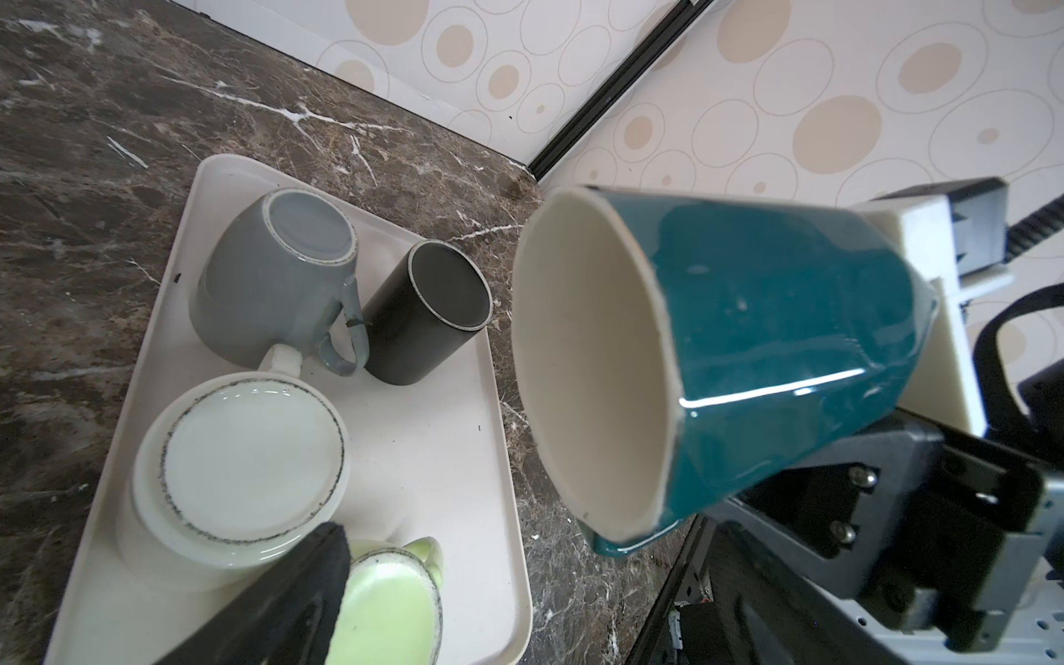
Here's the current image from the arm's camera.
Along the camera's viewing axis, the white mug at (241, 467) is 16.2 centimeters out.
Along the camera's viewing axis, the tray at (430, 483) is 30.9 centimeters out.
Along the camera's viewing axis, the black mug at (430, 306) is 26.4 centimeters out.
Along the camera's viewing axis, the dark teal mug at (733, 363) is 6.6 centimeters out.
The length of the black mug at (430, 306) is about 12.2 centimeters.
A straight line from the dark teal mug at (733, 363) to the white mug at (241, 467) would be 19.3 centimeters long.
